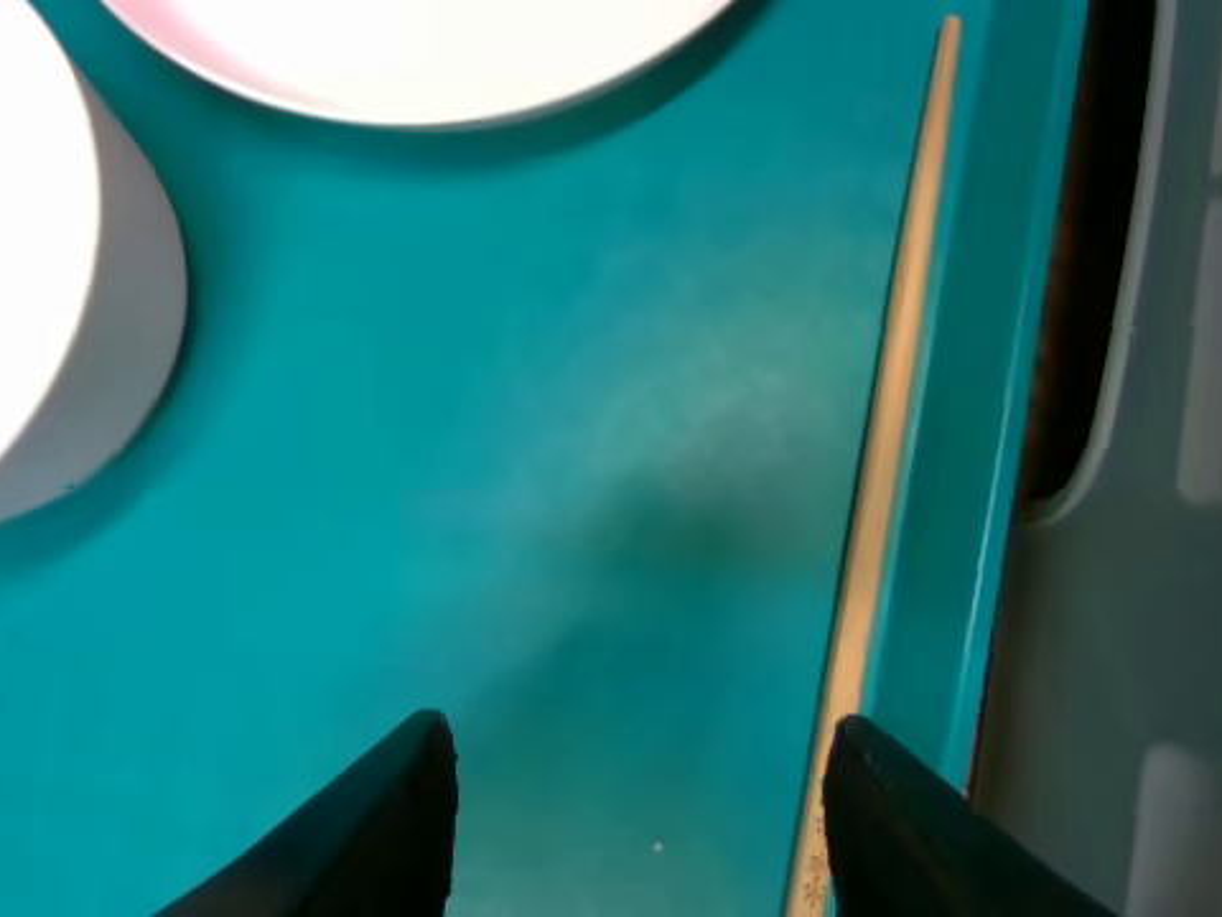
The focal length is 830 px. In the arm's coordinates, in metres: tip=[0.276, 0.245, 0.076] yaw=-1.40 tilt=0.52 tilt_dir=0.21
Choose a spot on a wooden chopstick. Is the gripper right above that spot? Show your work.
Wooden chopstick: at (887, 434)
Spot straight below the gripper: (645, 653)
Error right in the image ~ 0.051 m
Error up in the image ~ 0.047 m
Image right, in the arm's axes = (cos(yaw), sin(yaw)) = (cos(-1.40), sin(-1.40)) = (0.170, -0.985)
Image up, in the arm's axes = (-sin(yaw), cos(yaw)) = (0.985, 0.170)
Move = error right * image right + error up * image up = 0.051 * (0.170, -0.985) + 0.047 * (0.985, 0.170) = (0.055, -0.042) m
New position = tip + move = (0.276, 0.245) + (0.055, -0.042) = (0.331, 0.203) m
Distance to move = sqrt(0.055**2 + (-0.042)**2) = 0.069 m
Lined up (within 0.02 m)? 0.069 >= 0.02, so no
